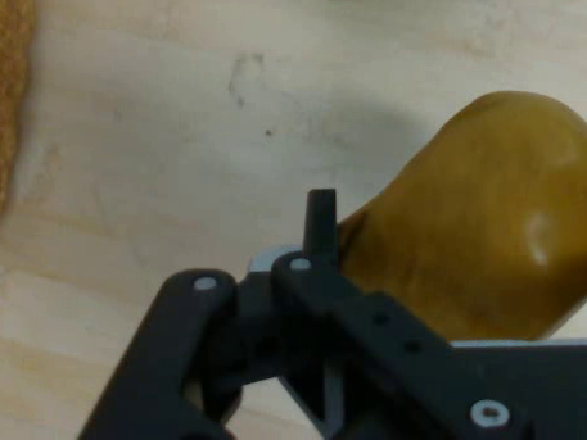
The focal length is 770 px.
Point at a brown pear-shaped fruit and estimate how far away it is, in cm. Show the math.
Position in the image: (499, 211)
Endpoints: (420, 151), (575, 312)
Apparent size = √((575 - 420)² + (312 - 151)²) = 223 px
Real size ≈ 5.1 cm
Distance from the camera = focal length × real size / apparent size = 770 × 5.1 / 223 = 17.6 cm
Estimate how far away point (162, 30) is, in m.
0.306
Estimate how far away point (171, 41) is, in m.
0.305
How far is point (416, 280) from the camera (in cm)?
17.4
